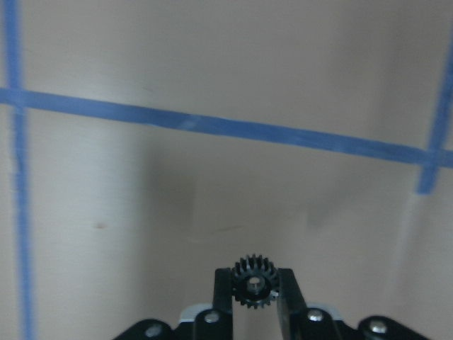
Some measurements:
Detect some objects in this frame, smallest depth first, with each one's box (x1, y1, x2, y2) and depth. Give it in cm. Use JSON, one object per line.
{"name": "blue tape", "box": [417, 32, 453, 194], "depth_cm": 18.4}
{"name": "blue tape", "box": [4, 0, 36, 340], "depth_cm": 19.2}
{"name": "blue tape", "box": [23, 91, 426, 164], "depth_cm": 19.3}
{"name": "blue tape", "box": [0, 88, 11, 104], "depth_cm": 19.3}

